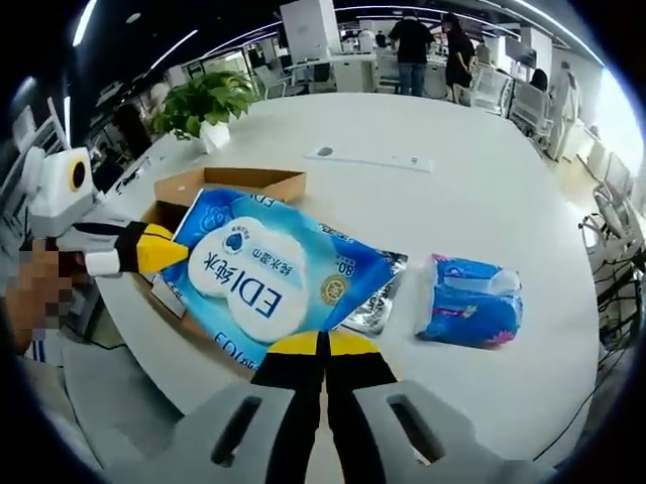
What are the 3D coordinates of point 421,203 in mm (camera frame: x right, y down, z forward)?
(171, -61, 339)

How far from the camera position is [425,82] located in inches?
73.82

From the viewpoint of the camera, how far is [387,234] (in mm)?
312

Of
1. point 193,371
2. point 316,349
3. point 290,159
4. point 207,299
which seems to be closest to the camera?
point 316,349

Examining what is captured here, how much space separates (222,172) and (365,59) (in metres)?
2.951

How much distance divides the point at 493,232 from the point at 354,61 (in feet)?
9.768

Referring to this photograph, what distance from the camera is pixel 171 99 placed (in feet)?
1.362

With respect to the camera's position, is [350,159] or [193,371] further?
[350,159]

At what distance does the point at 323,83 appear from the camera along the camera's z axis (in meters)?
3.543

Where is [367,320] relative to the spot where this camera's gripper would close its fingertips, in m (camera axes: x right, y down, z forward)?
(0.042, 0.043, 0.111)

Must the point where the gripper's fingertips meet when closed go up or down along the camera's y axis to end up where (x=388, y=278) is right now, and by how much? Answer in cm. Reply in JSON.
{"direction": "up", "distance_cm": 3.1}

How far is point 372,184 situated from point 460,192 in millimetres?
177

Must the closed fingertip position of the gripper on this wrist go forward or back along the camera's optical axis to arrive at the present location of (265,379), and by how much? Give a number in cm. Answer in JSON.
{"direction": "back", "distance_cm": 6.4}

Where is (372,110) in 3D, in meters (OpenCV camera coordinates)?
(0.175, -0.451, 0.637)

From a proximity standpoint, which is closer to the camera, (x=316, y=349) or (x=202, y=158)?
(x=316, y=349)

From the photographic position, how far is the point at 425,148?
0.444m

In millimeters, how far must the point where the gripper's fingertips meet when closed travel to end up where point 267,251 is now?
71

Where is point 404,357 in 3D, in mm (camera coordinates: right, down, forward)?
(93, 136, 203)

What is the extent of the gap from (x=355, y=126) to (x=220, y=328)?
610mm

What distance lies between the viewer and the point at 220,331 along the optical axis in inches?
4.89

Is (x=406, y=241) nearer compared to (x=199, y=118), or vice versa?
(x=406, y=241)

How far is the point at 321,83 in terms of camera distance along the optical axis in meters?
3.556

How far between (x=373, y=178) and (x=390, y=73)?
2.794 m

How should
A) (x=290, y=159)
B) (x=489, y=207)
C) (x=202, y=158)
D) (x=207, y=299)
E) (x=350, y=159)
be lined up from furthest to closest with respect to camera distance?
(x=202, y=158), (x=290, y=159), (x=350, y=159), (x=489, y=207), (x=207, y=299)

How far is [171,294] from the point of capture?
230 millimetres

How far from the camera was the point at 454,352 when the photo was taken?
190mm

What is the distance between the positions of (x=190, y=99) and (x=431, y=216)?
0.716m
